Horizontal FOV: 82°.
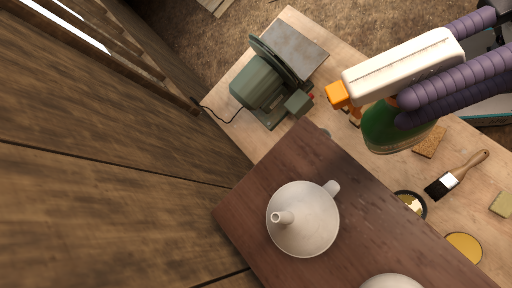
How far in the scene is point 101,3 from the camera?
57.53 inches

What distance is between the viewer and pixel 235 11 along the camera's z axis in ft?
8.61

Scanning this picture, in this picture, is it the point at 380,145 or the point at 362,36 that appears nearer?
the point at 380,145

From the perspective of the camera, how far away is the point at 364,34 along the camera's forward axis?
2103 millimetres

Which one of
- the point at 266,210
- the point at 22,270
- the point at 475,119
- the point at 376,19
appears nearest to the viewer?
the point at 22,270

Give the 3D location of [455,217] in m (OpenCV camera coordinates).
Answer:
(0.622, 0.229, 0.917)

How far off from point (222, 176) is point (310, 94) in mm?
539

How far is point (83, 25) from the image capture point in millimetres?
850

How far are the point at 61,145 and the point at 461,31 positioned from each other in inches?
17.04

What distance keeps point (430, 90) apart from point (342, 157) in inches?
10.22

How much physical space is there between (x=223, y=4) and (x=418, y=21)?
1.61m

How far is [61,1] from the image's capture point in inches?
37.14

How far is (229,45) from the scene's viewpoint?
8.404 feet

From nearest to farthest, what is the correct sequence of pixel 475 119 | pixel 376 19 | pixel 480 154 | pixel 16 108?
pixel 16 108, pixel 480 154, pixel 475 119, pixel 376 19

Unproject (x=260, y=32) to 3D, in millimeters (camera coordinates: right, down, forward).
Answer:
(38, -935, 2466)

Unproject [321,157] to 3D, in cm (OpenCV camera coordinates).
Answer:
(10.4, 2.1, 46.8)

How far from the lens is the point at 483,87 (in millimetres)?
236

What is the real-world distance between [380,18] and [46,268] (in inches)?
92.39

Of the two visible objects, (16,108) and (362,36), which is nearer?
(16,108)

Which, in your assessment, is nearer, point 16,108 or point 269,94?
point 16,108

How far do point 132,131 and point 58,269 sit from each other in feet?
1.18

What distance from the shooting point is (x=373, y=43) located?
6.765ft

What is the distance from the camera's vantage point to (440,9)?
1.94 m
